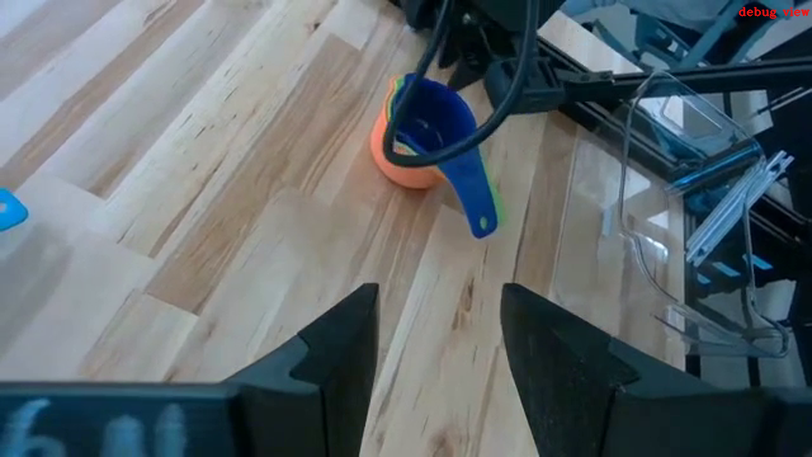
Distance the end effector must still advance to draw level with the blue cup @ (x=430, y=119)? Roughly 27.0cm.
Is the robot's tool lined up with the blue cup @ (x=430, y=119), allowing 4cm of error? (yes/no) Yes.
